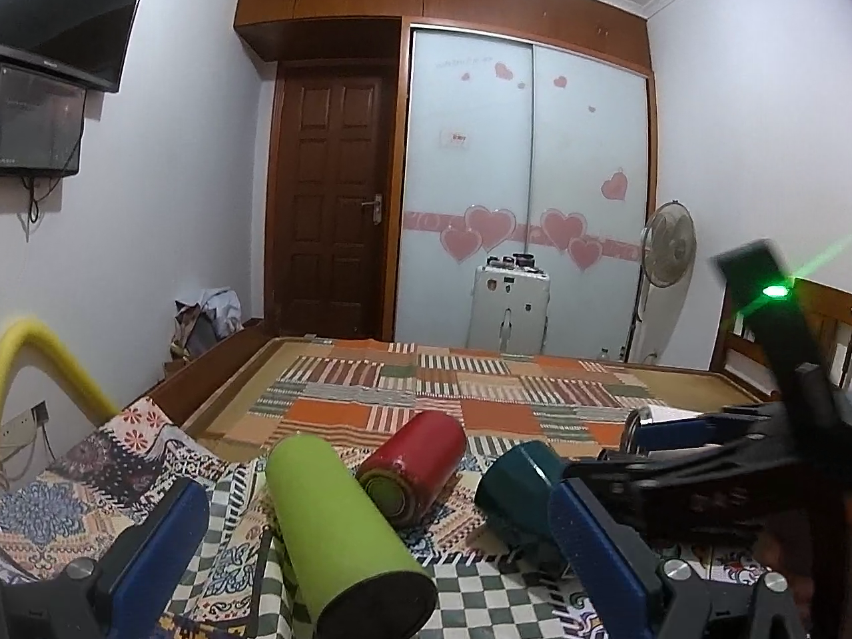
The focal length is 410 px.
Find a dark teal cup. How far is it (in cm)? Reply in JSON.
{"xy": [512, 501], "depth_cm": 24.8}
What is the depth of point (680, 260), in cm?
150.0
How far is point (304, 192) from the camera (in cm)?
256.4
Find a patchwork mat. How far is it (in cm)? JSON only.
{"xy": [447, 388], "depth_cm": 105.5}
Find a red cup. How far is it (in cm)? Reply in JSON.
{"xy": [416, 470], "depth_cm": 27.7}
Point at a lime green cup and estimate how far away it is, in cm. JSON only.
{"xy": [341, 539], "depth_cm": 19.0}
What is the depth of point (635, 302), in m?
1.86
